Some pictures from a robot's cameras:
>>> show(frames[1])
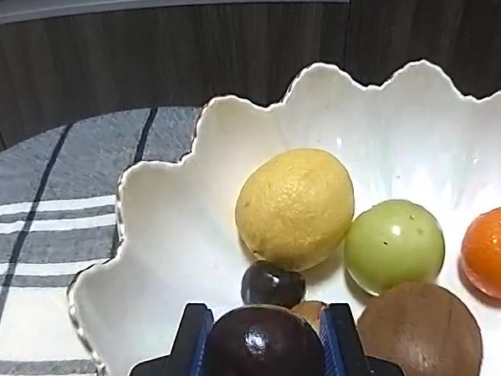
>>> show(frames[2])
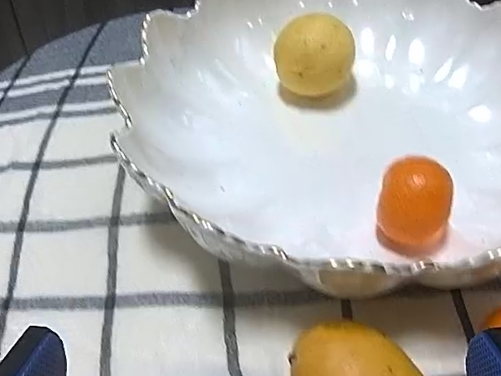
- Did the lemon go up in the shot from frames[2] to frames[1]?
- No
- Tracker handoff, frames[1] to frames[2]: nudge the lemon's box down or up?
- Up
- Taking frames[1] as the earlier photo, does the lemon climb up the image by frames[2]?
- Yes
